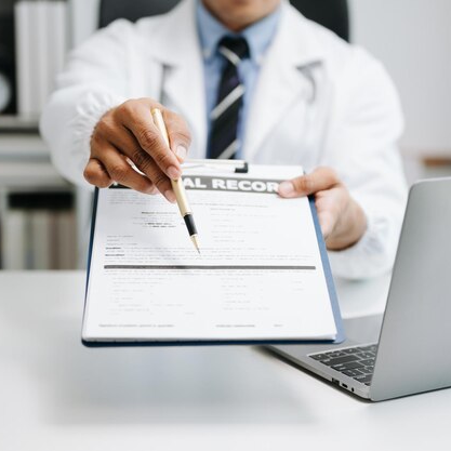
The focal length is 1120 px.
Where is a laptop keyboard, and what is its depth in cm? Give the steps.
Position in the image: (350, 361)
Edges: (309, 356), (372, 365)
Apparent size = √((372 − 309)² + (365 − 356)²) = 64 px
Actual size ≈ 5.9 cm
Distance from the camera = focal length × actual size ÷ apparent size = 1120 × 5.9 ÷ 64 = 103.2 cm
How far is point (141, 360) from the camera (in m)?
1.072
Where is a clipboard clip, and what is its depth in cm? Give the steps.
Position in the image: (216, 166)
Edges: (181, 164), (248, 167)
Apparent size = √((248 − 181)² + (167 − 164)²) = 67 px
Actual size ≈ 6.7 cm
Distance from the camera = focal length × actual size ÷ apparent size = 1120 × 6.7 ÷ 67 = 112.0 cm
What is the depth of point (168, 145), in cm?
106.1
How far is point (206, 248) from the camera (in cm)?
102.0
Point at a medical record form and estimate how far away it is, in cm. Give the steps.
Position in the image: (216, 280)
Edges: (89, 267), (327, 263)
Apparent size = √((327 − 89)² + (267 − 263)²) = 238 px
Actual size ≈ 21.3 cm
Distance from the camera = focal length × actual size ÷ apparent size = 1120 × 21.3 ÷ 238 = 100.2 cm
